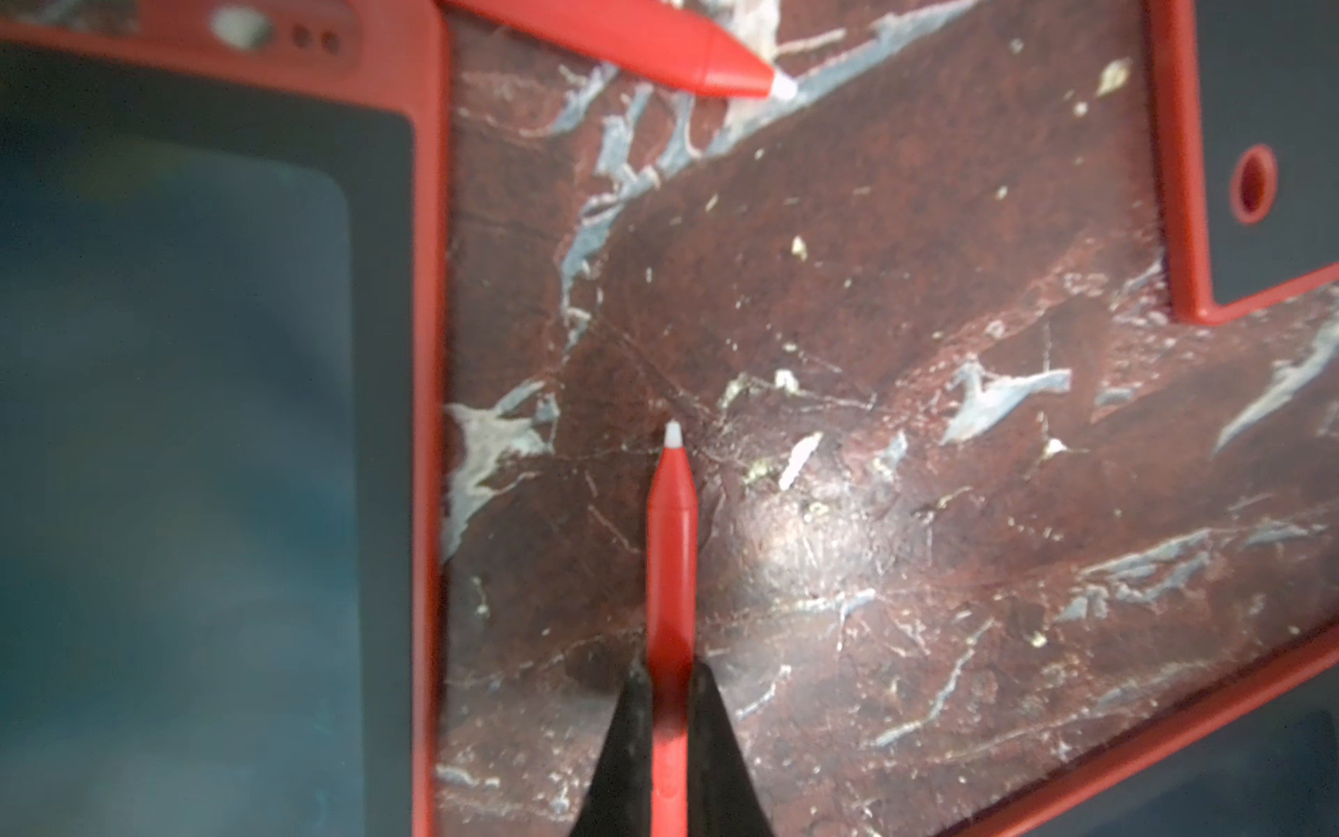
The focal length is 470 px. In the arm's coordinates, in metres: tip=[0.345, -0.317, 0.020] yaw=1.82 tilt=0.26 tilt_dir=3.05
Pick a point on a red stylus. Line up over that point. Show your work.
Red stylus: at (662, 42)
Spot straight below the gripper: (667, 674)
Gap right in the image ≈ -0.001 m
Gap up in the image ≈ 0.105 m
Image right, in the arm's axes = (cos(yaw), sin(yaw)) = (cos(1.82), sin(1.82)) = (-0.247, 0.969)
Image up, in the arm's axes = (-sin(yaw), cos(yaw)) = (-0.969, -0.247)
Move = gap right × image right + gap up × image up = -0.001 × (-0.247, 0.969) + 0.105 × (-0.969, -0.247) = (-0.101, -0.027) m
New position = tip + move = (0.345, -0.317) + (-0.101, -0.027) = (0.244, -0.344) m
Length of the move = √((-0.101)² + (-0.027)²) = 0.105 m
Lined up before moving (within 0.02 m)? 0.105 ≥ 0.02, so no
